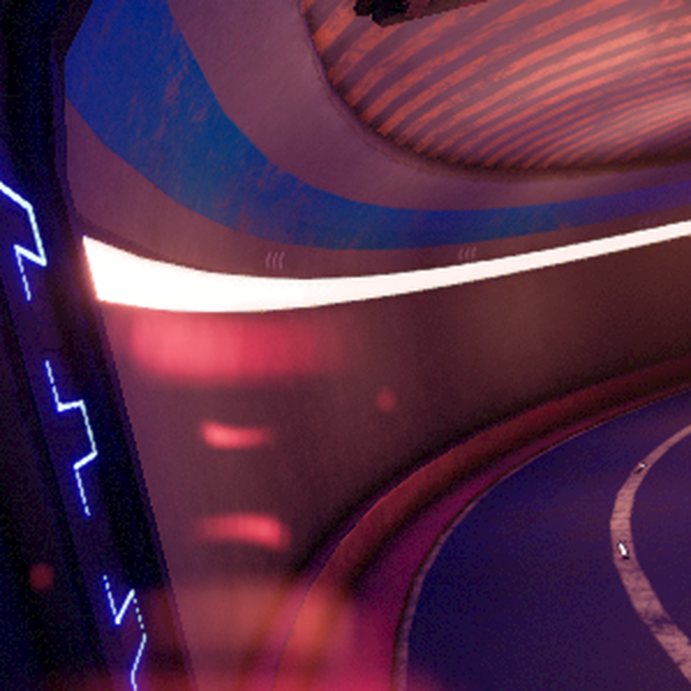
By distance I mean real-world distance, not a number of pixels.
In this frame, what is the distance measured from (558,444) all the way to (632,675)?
71.2ft

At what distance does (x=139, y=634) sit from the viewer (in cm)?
503

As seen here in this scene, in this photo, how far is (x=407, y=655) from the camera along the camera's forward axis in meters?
14.7

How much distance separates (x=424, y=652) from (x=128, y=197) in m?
10.6

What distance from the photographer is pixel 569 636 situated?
47.3 ft

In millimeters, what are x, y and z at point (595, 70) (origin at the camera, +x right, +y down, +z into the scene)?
(6479, -7109, 22952)

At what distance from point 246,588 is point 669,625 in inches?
315

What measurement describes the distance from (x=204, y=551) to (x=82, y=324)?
265 inches

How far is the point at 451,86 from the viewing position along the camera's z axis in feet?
66.5

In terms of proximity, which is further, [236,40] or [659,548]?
[659,548]

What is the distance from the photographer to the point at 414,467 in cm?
2761

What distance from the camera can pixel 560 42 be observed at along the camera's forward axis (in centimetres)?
1968

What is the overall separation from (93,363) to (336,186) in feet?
52.4

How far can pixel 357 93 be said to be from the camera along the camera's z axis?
57.2ft

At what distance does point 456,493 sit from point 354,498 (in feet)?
20.0

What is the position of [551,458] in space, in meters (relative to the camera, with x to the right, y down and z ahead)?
(8.13, 4.86, 31.21)

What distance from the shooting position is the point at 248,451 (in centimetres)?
1557

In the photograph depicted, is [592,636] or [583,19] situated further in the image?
[583,19]

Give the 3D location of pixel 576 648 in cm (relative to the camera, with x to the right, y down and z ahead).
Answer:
(429, 576, 1389)

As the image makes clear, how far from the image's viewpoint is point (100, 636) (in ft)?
10.6

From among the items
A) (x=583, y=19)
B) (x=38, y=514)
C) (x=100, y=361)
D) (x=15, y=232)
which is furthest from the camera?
(x=583, y=19)

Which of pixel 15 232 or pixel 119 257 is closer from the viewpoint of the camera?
pixel 15 232

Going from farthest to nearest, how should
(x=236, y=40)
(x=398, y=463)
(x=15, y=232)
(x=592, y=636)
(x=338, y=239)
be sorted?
(x=398, y=463) > (x=338, y=239) > (x=592, y=636) > (x=236, y=40) > (x=15, y=232)
